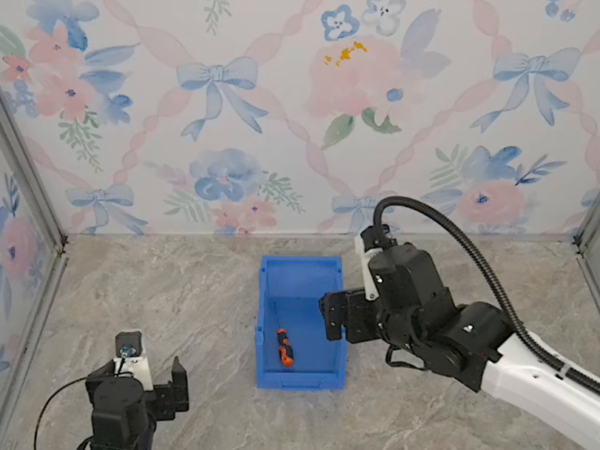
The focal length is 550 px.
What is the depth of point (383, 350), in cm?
104.7
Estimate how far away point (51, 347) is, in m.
1.05
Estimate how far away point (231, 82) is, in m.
0.98
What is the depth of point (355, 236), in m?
1.25
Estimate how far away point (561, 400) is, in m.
0.49
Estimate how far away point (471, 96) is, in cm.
100.4
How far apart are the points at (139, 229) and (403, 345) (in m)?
0.81
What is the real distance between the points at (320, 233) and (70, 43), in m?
0.61
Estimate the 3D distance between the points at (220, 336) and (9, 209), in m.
0.48
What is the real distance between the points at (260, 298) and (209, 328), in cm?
15.2
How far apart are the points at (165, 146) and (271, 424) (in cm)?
56.9
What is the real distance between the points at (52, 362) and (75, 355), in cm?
4.3
